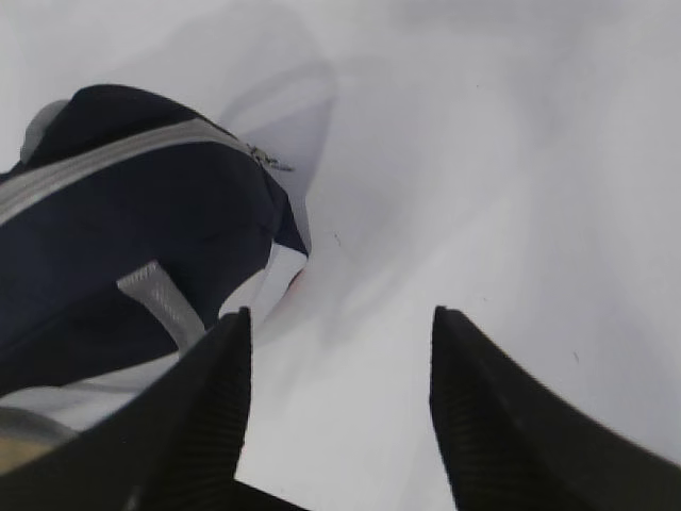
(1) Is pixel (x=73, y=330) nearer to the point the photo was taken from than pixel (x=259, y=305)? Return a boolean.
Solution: True
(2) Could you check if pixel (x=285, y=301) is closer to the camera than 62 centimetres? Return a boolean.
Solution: True
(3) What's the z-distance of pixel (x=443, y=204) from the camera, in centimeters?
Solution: 42.6
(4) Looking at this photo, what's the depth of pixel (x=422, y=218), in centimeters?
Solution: 42.7
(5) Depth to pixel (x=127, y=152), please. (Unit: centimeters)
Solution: 21.7
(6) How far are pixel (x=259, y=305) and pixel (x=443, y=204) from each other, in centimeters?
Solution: 16.8
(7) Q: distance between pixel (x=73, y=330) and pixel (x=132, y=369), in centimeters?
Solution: 7.4
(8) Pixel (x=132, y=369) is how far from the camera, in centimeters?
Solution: 28.4
